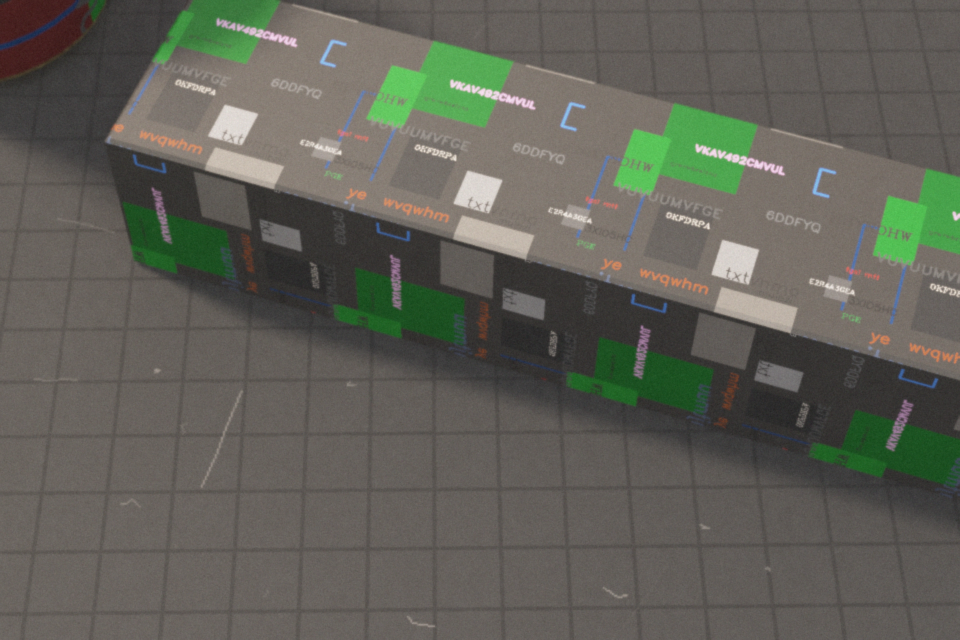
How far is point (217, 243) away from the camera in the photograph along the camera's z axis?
367mm

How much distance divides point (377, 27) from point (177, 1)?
3.21 inches

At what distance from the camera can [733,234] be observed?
1.112 feet

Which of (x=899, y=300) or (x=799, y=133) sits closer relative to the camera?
(x=899, y=300)

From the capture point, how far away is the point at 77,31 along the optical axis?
1.353 feet

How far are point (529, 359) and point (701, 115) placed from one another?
0.199 ft

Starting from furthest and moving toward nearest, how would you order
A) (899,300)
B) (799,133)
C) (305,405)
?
(799,133) → (305,405) → (899,300)

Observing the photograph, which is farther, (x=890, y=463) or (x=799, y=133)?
(x=799, y=133)

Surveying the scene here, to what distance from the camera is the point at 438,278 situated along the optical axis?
0.351 metres

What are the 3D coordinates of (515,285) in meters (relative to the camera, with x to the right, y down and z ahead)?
(0.007, -0.007, 0.344)

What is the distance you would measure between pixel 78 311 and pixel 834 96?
180 mm

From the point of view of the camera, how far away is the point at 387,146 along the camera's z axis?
0.350m

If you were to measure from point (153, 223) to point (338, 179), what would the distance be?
48mm

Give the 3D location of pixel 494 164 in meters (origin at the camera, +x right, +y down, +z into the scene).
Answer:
(0.003, -0.031, 0.348)

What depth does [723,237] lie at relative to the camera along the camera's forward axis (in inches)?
13.33

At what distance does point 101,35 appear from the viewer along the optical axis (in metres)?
0.422

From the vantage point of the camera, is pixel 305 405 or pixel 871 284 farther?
pixel 305 405

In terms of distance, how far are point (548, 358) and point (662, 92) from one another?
0.086 m

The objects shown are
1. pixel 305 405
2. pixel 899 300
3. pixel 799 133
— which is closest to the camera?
pixel 899 300

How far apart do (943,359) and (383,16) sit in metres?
0.170

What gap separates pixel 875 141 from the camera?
0.407 metres

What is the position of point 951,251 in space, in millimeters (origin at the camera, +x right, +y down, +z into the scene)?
(90, -13, 337)

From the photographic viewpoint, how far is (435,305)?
14.14 inches
